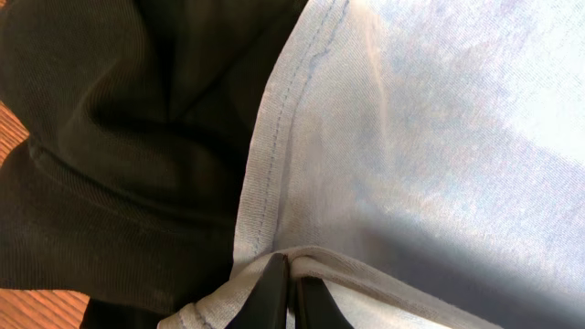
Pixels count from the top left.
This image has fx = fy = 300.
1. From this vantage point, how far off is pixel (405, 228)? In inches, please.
6.0 in.
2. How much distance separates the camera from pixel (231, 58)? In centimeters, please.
13.1 cm.
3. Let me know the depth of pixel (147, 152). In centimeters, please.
11.7 cm.
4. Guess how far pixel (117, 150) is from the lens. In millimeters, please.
115 mm.
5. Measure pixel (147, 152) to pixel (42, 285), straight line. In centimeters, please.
7.5 cm.
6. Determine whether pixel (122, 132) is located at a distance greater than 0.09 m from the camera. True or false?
True.
